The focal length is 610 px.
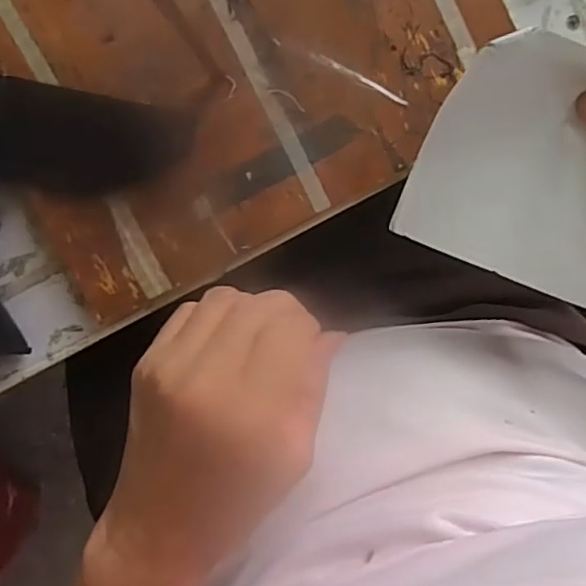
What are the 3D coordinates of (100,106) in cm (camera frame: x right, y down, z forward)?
(-10.2, -10.1, 31.6)

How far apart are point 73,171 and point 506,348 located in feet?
0.835

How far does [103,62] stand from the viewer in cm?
31.3

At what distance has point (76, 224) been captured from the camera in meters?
0.327

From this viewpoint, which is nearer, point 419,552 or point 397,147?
point 419,552

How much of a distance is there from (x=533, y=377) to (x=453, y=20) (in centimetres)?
19.4

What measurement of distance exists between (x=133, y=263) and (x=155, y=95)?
9.1 centimetres

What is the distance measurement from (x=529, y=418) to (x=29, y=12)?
0.328 m

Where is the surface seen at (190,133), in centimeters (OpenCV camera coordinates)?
(-5.5, -8.7, 31.9)

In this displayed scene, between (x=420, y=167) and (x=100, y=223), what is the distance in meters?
0.171

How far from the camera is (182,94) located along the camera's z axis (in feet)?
1.029

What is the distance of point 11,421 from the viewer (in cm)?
114.3

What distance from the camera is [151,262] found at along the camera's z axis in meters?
0.330

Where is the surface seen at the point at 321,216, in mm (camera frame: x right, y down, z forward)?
(16, -43, 328)

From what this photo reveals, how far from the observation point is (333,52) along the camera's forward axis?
311 millimetres

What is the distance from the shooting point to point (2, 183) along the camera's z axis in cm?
32.6

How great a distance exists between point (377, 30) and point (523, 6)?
86mm

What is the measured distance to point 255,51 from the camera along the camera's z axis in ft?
1.018

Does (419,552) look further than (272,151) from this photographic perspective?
No

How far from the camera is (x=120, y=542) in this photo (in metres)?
0.249
